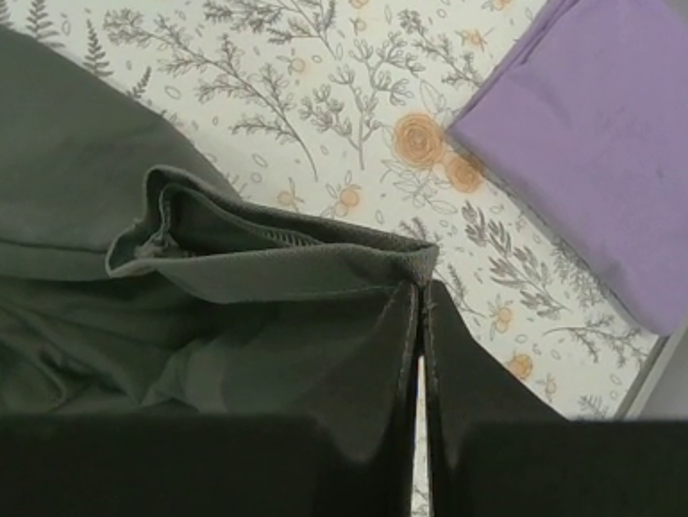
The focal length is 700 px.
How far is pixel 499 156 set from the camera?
477mm

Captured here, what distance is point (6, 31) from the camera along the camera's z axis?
15.67 inches

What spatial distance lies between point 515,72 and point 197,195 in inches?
13.14

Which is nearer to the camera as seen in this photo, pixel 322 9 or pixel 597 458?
pixel 597 458

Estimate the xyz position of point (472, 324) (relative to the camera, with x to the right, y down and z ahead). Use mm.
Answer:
(90, 46, 486)

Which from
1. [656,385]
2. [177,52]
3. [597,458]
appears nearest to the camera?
[597,458]

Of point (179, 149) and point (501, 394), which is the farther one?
point (179, 149)

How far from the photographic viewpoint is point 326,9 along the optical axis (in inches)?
18.54

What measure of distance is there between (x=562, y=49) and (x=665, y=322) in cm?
21.6

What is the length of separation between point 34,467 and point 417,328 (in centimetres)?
8.8

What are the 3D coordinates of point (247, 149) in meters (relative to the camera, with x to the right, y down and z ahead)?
(-0.060, -0.070, 0.451)

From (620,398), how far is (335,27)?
342 millimetres

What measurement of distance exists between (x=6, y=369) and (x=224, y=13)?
0.24 meters

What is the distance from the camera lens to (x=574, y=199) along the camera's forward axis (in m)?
0.48

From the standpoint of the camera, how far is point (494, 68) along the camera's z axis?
0.50 m

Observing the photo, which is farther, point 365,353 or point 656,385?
point 656,385

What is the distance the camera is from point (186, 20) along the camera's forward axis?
44.5 cm

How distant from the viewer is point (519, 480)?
0.03 m

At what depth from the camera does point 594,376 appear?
0.51 m

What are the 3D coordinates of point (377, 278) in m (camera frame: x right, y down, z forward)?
(0.008, 0.004, 0.158)

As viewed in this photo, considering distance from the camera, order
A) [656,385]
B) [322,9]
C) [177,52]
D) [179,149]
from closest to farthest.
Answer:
[179,149]
[177,52]
[322,9]
[656,385]

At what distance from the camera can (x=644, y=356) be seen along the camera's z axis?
1.724 ft

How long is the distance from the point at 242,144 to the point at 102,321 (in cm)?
14.7
